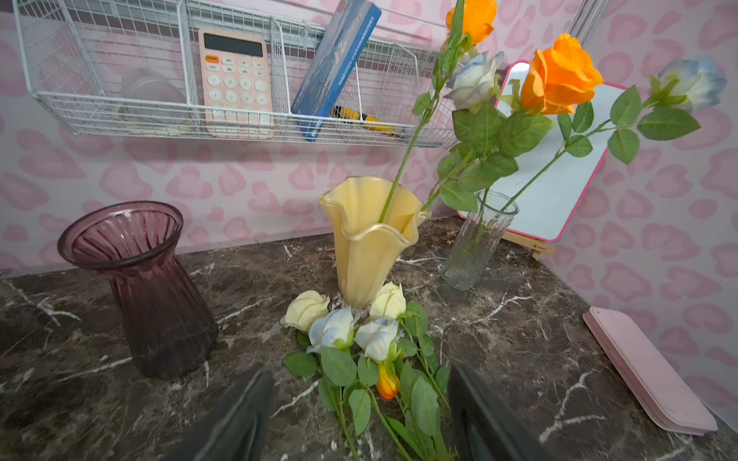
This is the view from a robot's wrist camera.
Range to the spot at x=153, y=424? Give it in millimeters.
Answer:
319
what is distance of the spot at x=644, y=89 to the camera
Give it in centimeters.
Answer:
54
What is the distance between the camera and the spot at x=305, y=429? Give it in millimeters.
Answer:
340
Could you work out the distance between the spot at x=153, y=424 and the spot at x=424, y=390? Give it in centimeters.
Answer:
35
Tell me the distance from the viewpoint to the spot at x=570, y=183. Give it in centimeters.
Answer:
62
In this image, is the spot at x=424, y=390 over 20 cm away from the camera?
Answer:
Yes.
